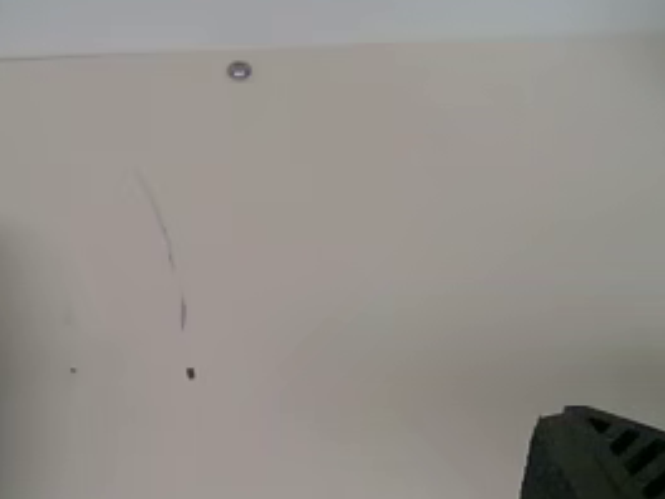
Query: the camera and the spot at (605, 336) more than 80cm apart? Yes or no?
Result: no
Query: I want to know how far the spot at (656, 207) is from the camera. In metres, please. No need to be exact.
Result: 0.58m
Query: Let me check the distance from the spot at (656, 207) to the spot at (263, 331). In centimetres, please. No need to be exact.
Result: 24cm
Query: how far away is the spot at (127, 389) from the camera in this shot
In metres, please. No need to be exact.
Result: 0.47m
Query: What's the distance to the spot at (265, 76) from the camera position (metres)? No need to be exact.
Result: 0.61m
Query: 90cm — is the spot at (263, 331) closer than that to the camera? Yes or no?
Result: yes
